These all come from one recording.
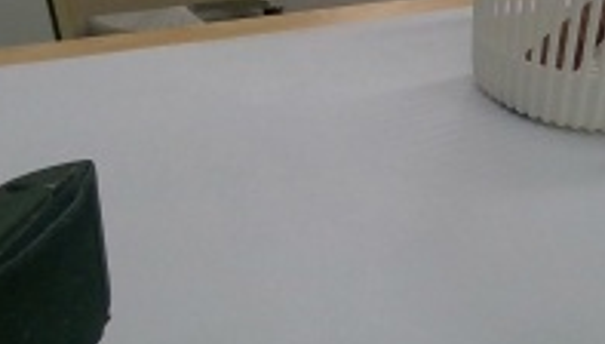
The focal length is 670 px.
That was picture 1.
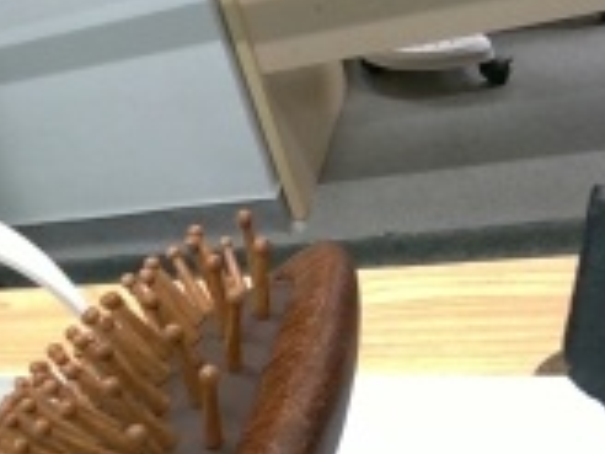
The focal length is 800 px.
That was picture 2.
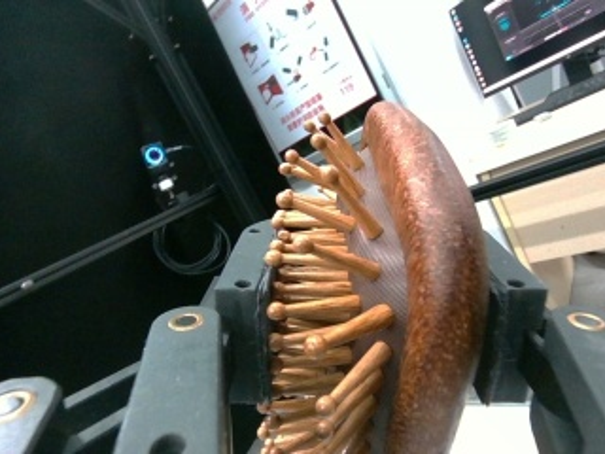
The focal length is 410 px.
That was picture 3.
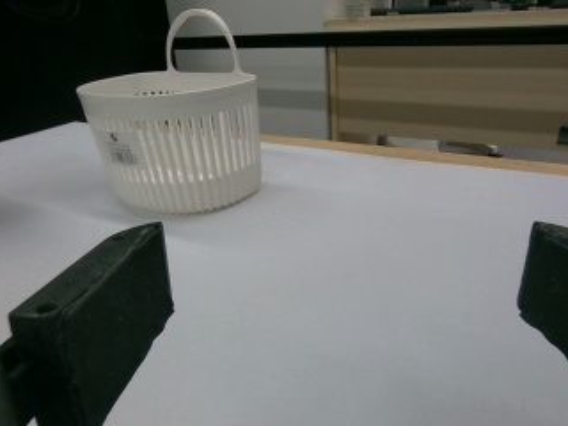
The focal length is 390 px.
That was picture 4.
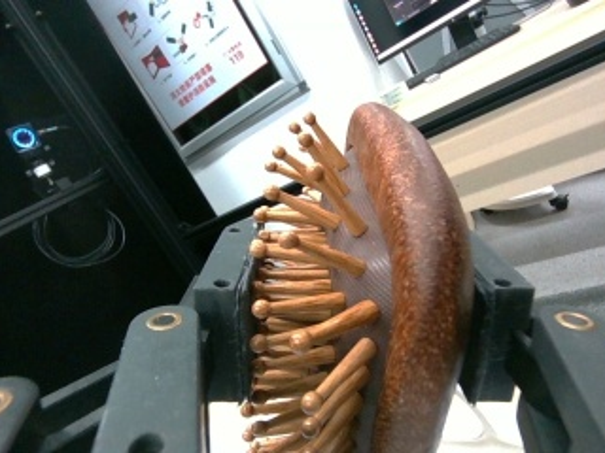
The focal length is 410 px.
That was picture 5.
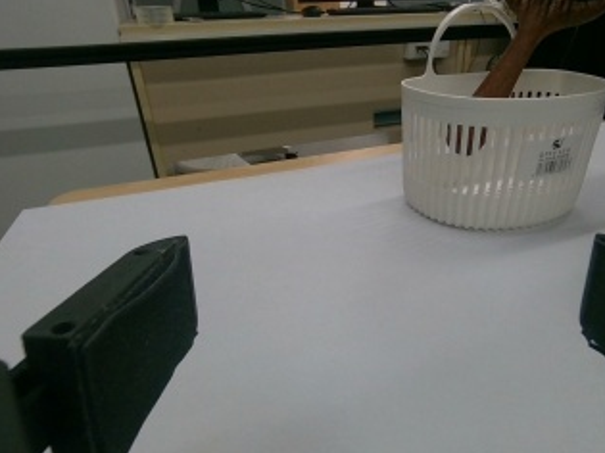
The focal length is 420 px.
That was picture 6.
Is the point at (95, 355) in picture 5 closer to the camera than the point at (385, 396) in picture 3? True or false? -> False
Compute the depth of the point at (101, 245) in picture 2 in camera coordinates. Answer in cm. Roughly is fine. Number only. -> 173
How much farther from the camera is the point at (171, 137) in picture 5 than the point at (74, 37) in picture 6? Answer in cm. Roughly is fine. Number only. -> 25
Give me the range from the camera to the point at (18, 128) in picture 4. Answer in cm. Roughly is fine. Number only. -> 139
